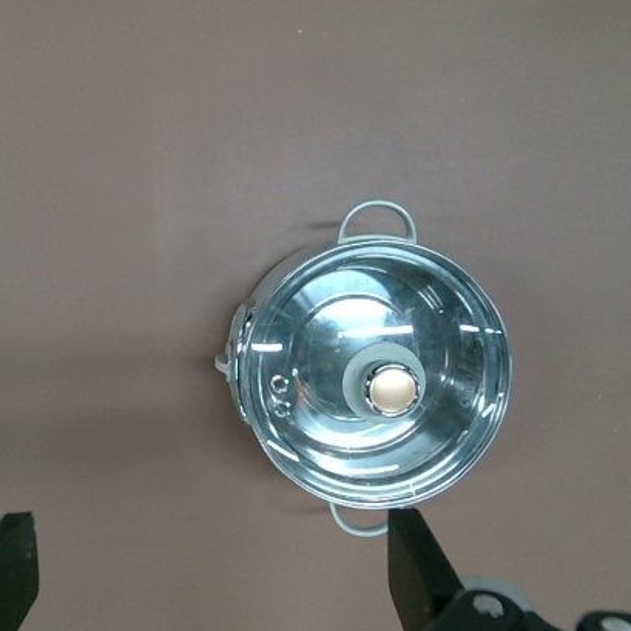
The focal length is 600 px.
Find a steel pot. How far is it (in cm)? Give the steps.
Location: (366, 363)
Endpoints: (275, 463), (467, 275)
Size in the image = sqrt((467 - 275)^2 + (463 - 275)^2) = 269 px
Actual size: about 23.8 cm
Distance from the camera = focal length * actual size / size in the image = 600 * 23.8 / 269 = 53.1 cm
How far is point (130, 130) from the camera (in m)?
0.64
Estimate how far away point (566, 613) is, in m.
0.69
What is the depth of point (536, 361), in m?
0.67
